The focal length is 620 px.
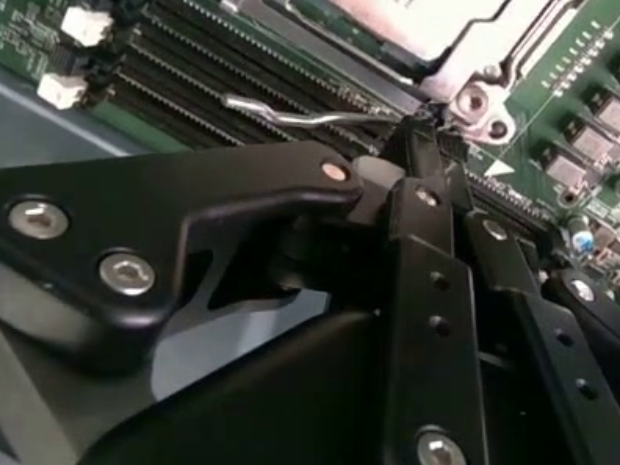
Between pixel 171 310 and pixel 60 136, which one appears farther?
pixel 60 136

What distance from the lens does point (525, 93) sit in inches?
6.39

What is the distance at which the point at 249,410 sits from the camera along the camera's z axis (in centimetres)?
7.0

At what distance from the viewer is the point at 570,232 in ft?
0.588

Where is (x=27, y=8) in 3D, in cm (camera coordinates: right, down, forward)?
(-7.7, -6.1, 17.2)

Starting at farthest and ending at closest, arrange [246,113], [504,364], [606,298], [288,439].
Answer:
[246,113]
[606,298]
[504,364]
[288,439]

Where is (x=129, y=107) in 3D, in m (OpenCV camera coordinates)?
(-0.052, -0.036, 0.181)

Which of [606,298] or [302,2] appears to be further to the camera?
[302,2]

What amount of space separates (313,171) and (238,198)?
0.020m

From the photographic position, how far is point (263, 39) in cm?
16.4

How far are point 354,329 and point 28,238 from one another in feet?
0.138

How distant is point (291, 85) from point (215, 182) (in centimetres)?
8.2

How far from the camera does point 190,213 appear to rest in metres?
0.087

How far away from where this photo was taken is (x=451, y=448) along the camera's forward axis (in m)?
0.065

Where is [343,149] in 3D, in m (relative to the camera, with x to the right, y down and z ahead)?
(0.010, -0.024, 0.180)

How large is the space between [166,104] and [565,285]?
12.0 cm

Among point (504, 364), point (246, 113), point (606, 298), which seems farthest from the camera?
point (246, 113)

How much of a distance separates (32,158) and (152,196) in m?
0.110

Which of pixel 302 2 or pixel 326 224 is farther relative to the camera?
pixel 302 2

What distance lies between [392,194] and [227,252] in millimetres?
36

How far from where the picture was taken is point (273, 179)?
0.103 meters

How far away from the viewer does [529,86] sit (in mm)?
161

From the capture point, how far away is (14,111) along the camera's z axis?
0.592 ft
